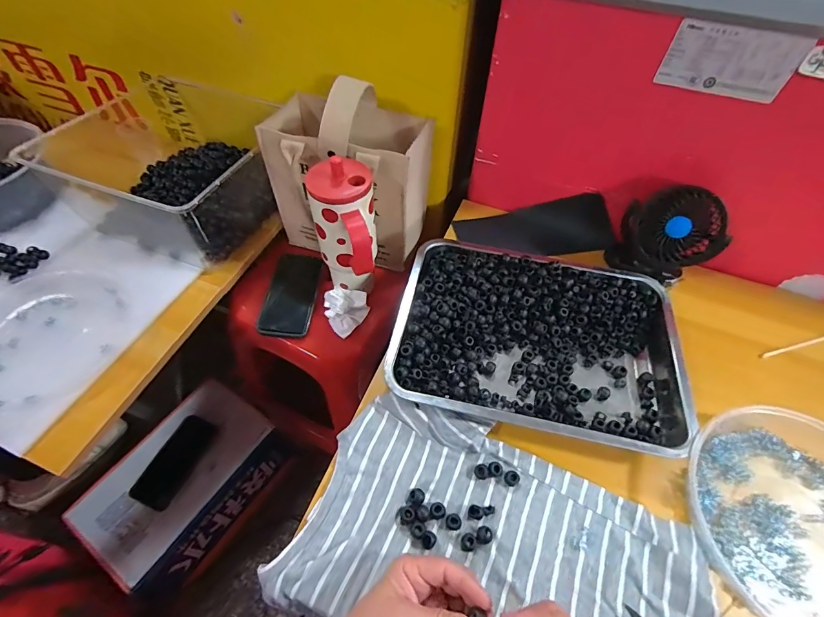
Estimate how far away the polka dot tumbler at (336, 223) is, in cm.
55.3
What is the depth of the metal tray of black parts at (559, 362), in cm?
50.0
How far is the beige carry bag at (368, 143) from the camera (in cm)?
62.6
